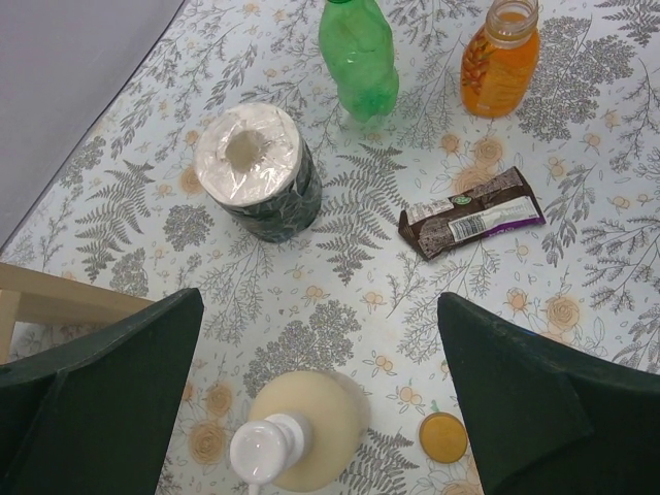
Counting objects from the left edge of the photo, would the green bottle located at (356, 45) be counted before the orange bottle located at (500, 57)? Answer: yes
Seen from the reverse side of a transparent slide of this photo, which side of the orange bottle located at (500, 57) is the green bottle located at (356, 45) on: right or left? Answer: right
